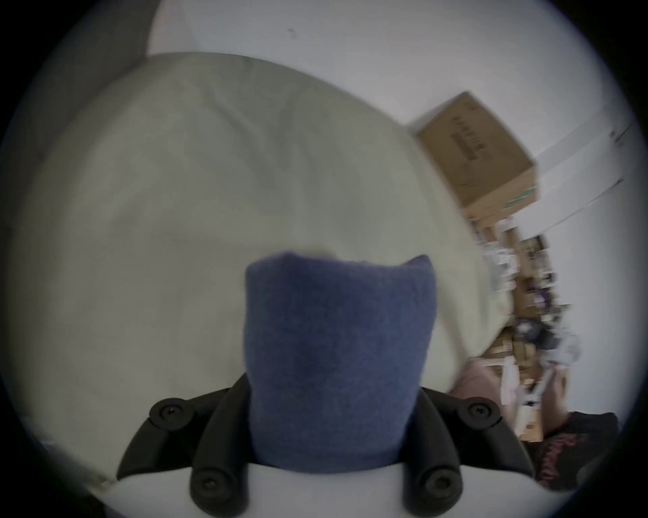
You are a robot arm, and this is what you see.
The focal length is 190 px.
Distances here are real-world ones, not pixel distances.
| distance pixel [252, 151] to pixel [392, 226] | 12in. |
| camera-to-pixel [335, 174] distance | 14in. |
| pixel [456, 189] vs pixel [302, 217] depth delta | 21in. |
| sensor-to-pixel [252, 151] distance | 11in. |
